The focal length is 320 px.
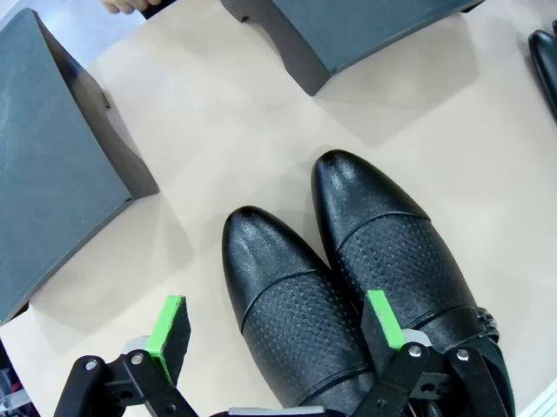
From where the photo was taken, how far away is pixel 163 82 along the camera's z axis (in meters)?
0.286

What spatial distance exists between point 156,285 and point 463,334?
24.0 cm

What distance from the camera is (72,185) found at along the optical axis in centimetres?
20.4

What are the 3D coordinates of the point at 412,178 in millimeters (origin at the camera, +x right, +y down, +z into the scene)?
(113, -29, 250)

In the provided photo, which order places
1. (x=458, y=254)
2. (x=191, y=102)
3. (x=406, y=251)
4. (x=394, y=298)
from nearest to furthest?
(x=394, y=298)
(x=406, y=251)
(x=458, y=254)
(x=191, y=102)

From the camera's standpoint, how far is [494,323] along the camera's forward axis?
0.158 m

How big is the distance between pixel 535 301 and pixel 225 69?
0.378 metres

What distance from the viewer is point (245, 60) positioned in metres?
0.280

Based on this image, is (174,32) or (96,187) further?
(174,32)

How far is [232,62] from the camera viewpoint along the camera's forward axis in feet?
0.921

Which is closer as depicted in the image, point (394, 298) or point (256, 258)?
point (394, 298)

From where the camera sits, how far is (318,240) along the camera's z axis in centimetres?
25.2

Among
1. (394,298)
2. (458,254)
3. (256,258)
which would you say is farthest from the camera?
(458,254)

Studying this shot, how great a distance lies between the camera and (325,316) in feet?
0.615

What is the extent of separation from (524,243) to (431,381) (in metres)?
0.230

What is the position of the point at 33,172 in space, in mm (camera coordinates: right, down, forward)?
(-199, -33, 201)

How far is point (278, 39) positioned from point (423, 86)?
140 mm

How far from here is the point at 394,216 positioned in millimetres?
205

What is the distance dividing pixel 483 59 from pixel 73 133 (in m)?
0.392

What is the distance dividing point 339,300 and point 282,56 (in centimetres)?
21.2

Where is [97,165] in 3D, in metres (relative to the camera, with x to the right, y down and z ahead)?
(-0.132, -0.035, 0.204)

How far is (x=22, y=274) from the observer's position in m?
0.207

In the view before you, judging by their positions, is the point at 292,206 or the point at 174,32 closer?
the point at 292,206
